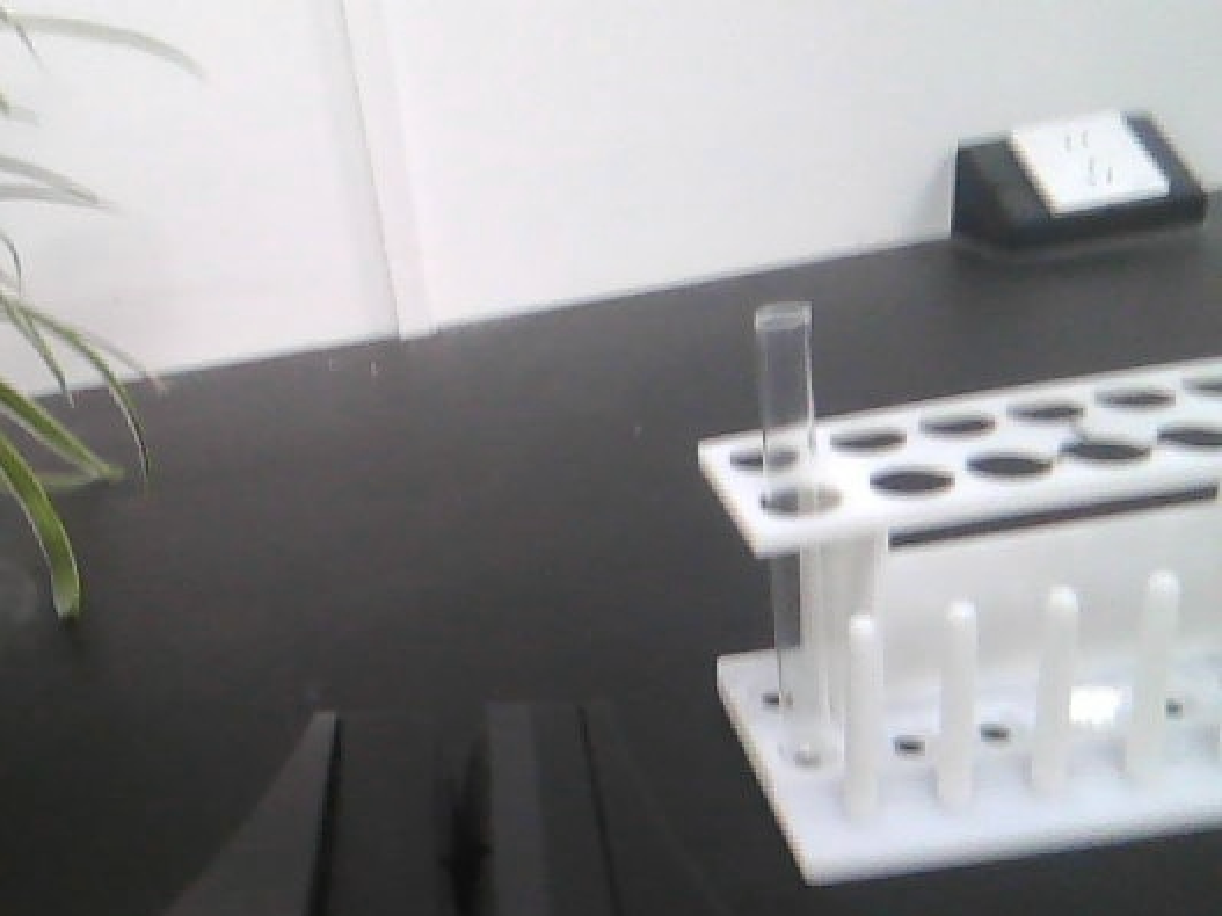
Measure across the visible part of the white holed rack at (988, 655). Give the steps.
Physical span ~ 14.4 cm
Edge pixels: (951, 398), (1017, 855)
Apparent span = sqrt((1017 - 951)**2 + (855 - 398)**2) = 462 px
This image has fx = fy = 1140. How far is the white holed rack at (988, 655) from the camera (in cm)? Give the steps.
Depth = focal length * physical span / apparent span = 1140 * 14.4 / 462 = 35.5 cm
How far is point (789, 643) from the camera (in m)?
0.362
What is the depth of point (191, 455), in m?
0.714
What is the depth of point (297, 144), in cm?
82.8
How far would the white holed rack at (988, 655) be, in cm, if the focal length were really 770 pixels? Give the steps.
Depth = focal length * physical span / apparent span = 770 * 14.4 / 462 = 24.0 cm
